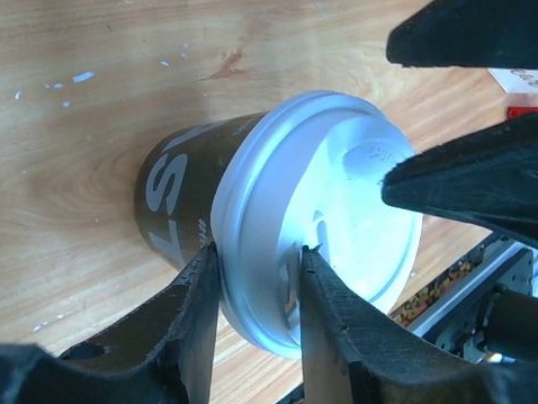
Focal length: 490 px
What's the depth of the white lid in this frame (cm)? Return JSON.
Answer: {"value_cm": 13.3}
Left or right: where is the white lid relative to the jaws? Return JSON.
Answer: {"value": "right"}
